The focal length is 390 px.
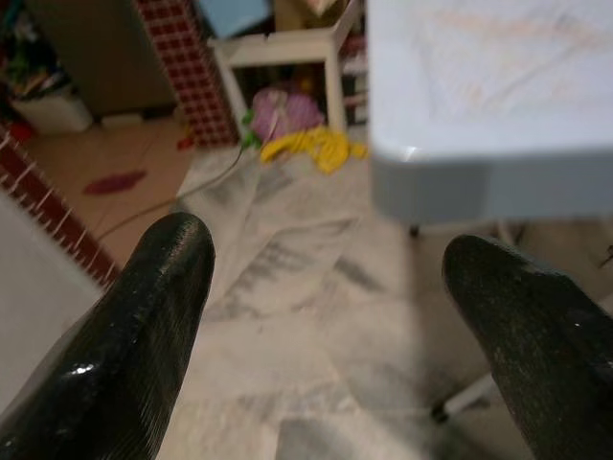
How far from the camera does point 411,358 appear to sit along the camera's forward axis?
87.2cm

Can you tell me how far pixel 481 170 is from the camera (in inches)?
6.87

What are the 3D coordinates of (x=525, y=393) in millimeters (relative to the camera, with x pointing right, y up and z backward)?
(39, -30, -71)

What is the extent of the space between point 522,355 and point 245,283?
1060 mm

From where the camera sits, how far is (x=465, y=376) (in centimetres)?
83.1

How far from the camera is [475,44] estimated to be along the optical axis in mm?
238

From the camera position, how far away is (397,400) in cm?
82.2

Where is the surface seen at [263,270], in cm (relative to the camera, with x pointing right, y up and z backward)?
(-13.8, -11.5, -111.9)

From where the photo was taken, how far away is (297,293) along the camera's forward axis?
1.04 meters

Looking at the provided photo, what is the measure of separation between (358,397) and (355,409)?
26 millimetres

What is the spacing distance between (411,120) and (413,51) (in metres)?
0.08

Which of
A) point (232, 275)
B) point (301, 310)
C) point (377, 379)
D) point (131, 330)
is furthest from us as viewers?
point (232, 275)

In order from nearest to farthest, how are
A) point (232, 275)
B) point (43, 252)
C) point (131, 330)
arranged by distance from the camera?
point (131, 330), point (43, 252), point (232, 275)

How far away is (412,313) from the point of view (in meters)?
0.94

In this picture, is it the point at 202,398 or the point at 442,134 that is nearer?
the point at 442,134

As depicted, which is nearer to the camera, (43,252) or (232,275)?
(43,252)

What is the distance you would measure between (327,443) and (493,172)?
30.25 inches

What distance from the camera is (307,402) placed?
33.32 inches

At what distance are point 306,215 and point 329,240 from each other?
0.14 m

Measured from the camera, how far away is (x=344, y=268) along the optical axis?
107.3 centimetres

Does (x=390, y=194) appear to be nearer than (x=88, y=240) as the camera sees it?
Yes

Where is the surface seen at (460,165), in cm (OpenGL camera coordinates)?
(6.7, 3.0, -17.4)

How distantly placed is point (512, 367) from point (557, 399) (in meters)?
0.01
